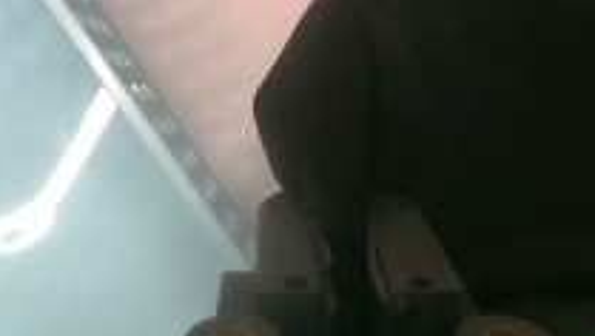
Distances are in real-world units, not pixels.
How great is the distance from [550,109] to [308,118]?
0.073 meters

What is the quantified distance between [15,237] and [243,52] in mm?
131

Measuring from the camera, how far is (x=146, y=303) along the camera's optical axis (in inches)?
10.89

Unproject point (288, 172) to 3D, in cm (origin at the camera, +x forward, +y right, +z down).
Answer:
(12.5, -0.2, 0.1)

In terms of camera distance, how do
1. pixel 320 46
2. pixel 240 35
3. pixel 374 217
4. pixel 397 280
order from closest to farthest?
1. pixel 397 280
2. pixel 374 217
3. pixel 320 46
4. pixel 240 35

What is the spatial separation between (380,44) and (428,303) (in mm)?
79

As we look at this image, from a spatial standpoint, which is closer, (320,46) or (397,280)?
(397,280)

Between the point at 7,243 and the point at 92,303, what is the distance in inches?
1.83

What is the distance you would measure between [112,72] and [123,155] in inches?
3.47

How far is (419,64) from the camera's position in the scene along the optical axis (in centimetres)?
14.7

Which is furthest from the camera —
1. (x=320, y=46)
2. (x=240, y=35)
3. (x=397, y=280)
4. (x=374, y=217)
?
(x=240, y=35)

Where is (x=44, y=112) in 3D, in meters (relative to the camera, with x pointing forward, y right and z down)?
(0.264, -0.110, -0.024)

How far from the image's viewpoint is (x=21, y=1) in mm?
257

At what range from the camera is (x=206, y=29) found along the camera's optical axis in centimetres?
26.4

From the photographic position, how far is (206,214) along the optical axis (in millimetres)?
188

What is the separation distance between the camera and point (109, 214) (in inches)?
10.65

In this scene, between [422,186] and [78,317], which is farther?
[78,317]

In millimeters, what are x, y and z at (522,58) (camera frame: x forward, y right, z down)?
(160, 57, -27)

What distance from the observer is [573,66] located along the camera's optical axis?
0.540ft

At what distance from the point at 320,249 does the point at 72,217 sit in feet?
0.663

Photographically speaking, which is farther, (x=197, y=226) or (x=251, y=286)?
(x=197, y=226)

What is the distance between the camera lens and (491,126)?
6.12 inches

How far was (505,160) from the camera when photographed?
157 mm
